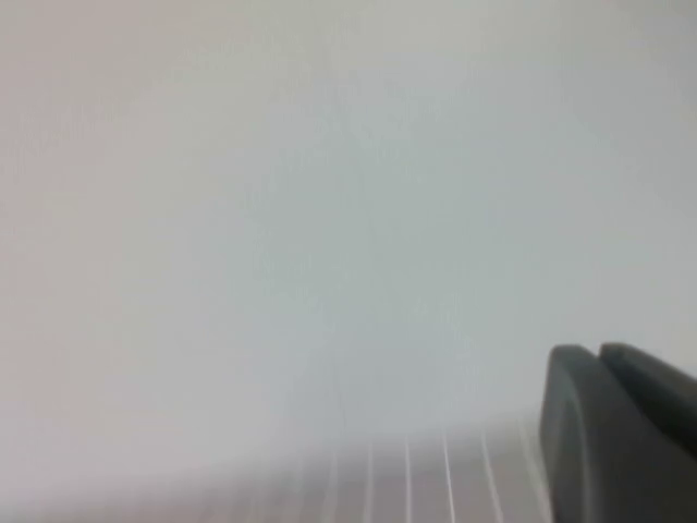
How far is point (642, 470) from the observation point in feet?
0.215

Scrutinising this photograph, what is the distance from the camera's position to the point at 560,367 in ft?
0.348

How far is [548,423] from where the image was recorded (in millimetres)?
115

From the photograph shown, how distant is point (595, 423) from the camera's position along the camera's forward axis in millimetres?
80

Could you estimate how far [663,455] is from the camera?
7.0cm

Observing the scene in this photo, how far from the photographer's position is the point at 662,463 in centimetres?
6.8

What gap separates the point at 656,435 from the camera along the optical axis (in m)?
0.077

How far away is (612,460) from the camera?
69 mm
